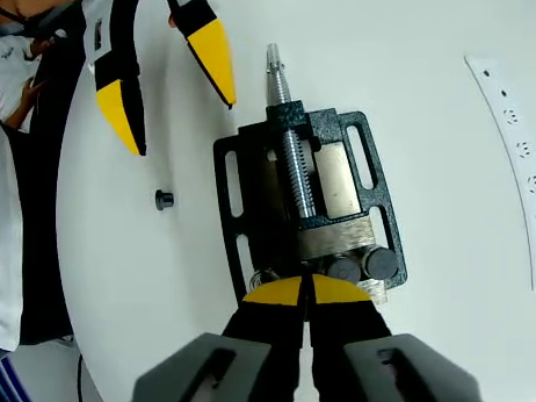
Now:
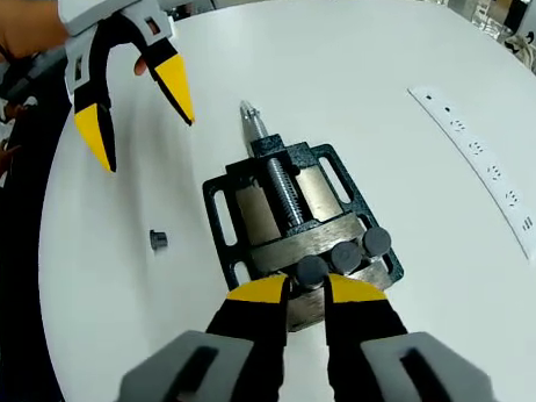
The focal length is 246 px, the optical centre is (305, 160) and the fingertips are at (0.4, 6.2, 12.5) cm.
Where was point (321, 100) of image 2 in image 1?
[364, 53]
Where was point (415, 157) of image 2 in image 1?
[457, 145]
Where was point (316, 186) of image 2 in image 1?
[335, 168]
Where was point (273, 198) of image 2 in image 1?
[284, 177]
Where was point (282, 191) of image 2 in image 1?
[295, 173]
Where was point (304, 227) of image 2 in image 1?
[311, 222]
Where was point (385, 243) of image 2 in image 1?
[390, 268]
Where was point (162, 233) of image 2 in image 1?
[169, 194]
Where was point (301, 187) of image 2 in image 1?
[318, 168]
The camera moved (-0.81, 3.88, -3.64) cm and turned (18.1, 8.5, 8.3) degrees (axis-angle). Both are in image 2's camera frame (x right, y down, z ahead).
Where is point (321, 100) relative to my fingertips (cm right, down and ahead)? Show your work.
In image 1: (364, 53)
Lens distortion: too large to triangulate
Depth ≈ 30.7 cm
Right of the camera ≈ 2.1 cm
Down from the camera ≈ -7.7 cm
Offset = (right, down, depth) - fingertips = (2.1, -7.7, 30.7) - (0.4, 6.2, 12.5) = (1.7, -13.9, 18.2) cm
Would closing now pinch that exact spot? no
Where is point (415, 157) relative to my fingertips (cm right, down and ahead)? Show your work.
In image 1: (457, 145)
Lens distortion: too large to triangulate
Depth ≈ 26.2 cm
Right of the camera ≈ 12.7 cm
Down from the camera ≈ -0.4 cm
Offset = (right, down, depth) - fingertips = (12.7, -0.4, 26.2) - (0.4, 6.2, 12.5) = (12.3, -6.6, 13.7) cm
Would closing now pinch that exact spot? no
